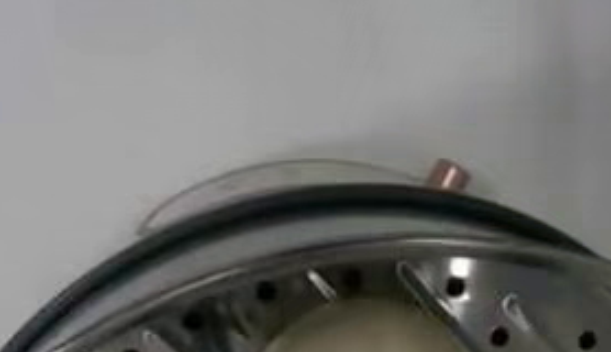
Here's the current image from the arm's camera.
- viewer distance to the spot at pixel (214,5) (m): 0.357
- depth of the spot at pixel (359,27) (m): 0.367
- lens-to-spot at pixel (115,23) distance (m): 0.352
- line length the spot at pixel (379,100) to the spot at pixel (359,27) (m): 0.037
